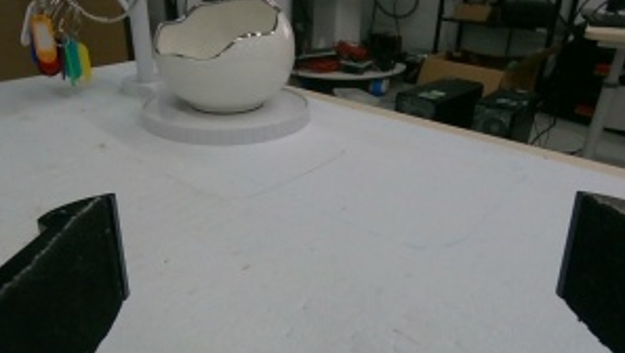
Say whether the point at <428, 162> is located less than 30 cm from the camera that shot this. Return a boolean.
false
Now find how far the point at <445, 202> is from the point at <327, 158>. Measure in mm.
Estimated: 107 mm.
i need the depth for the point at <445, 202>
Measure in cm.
I'd estimate 31.4 cm.
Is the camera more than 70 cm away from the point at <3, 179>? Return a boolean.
false
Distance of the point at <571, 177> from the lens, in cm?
It's 35.7 cm away.
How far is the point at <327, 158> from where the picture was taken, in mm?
About 379 mm.
